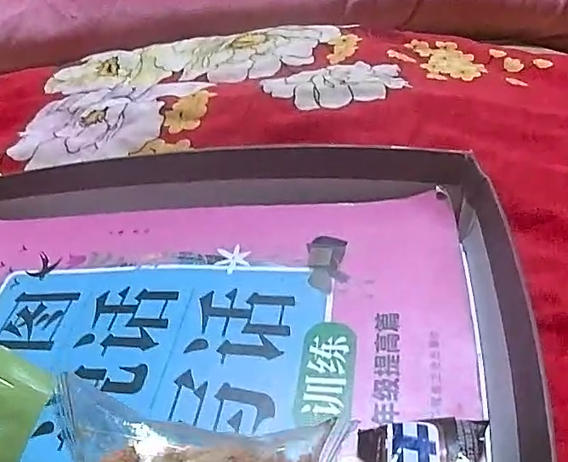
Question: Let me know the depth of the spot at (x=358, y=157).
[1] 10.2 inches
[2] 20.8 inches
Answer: 1

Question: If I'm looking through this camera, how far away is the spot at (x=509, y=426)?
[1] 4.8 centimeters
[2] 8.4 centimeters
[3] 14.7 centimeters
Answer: 3

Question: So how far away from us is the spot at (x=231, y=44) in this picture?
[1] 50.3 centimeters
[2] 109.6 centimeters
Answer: 1

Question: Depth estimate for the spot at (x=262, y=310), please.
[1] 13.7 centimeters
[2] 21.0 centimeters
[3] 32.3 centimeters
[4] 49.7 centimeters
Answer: 2

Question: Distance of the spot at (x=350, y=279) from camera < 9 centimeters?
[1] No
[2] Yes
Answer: 1

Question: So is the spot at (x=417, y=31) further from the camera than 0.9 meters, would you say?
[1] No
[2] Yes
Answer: 1

